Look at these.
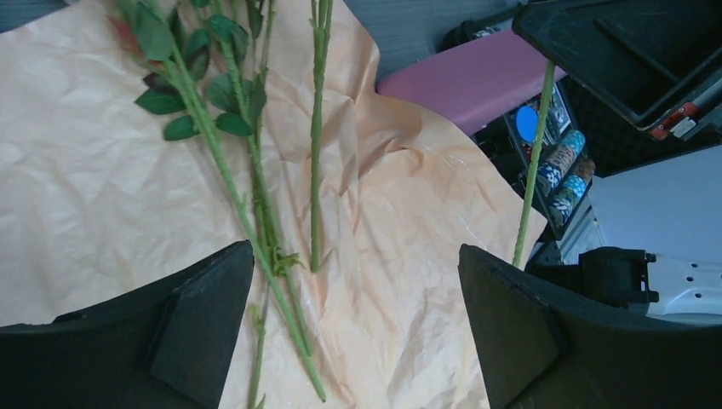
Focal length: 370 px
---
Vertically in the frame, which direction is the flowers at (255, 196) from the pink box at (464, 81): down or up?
Down
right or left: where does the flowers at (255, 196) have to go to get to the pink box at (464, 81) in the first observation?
Right
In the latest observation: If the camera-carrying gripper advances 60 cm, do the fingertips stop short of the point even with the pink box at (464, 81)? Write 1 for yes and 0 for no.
0
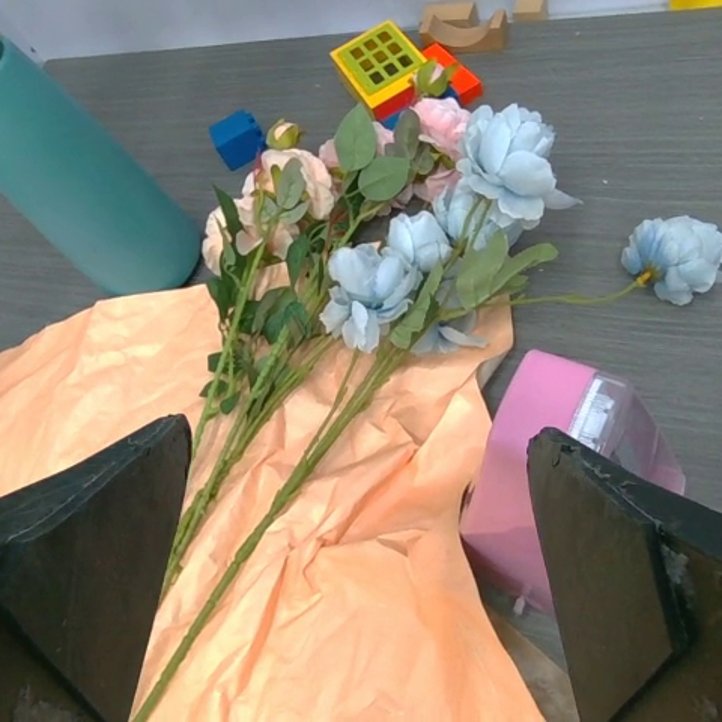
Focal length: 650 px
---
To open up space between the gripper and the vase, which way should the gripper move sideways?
Right
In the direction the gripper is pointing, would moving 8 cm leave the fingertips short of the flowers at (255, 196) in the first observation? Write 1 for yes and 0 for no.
1
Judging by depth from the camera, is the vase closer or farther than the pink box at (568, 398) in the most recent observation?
Farther
